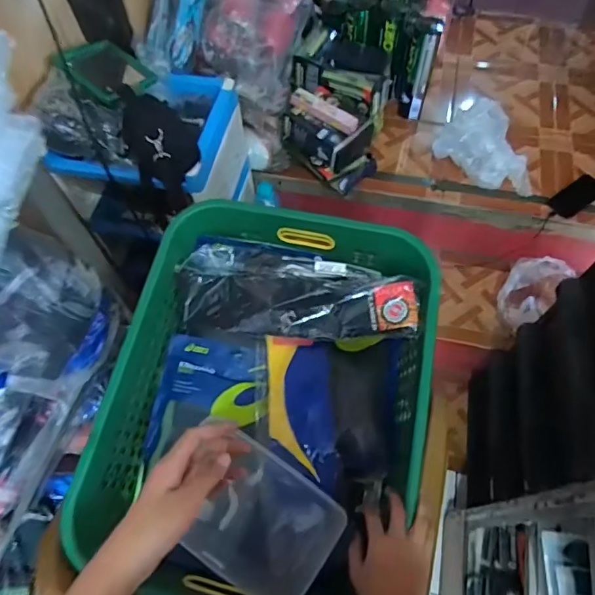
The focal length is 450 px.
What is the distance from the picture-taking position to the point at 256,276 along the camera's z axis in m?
0.733

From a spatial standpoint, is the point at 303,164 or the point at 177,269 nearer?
the point at 177,269

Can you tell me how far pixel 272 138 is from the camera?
48.02 inches

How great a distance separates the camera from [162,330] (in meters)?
0.749

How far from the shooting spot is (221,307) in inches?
29.33

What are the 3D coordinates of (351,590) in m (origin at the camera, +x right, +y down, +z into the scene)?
(0.064, 0.347, 0.538)

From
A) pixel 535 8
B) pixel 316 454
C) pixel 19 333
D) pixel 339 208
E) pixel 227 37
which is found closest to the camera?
pixel 19 333

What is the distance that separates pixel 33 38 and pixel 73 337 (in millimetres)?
692

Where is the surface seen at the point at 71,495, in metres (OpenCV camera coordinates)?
(-0.297, 0.261, 0.596)

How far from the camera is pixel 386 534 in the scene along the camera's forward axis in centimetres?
54.1

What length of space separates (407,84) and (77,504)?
1236 mm

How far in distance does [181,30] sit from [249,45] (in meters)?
0.149

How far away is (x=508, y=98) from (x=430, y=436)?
1.115 metres

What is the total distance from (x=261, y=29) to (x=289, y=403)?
82.0 centimetres

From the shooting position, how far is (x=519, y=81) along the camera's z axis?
135.9 cm

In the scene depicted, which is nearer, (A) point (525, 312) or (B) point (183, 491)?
(B) point (183, 491)

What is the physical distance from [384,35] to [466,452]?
1.177m

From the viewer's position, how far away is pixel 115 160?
36.32 inches

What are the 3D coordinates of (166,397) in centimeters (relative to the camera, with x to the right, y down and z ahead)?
(-20.5, 15.6, 70.9)

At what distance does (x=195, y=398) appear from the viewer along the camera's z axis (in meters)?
0.705

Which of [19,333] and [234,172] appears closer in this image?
[19,333]

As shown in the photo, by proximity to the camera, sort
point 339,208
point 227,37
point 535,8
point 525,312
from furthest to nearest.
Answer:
point 535,8, point 339,208, point 525,312, point 227,37

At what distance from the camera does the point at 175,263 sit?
0.736m
